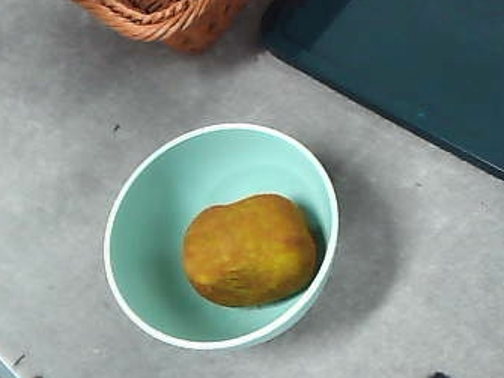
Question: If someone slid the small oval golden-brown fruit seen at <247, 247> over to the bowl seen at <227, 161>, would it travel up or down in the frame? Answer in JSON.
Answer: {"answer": "up"}

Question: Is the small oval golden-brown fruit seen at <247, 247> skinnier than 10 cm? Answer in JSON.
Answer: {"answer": true}

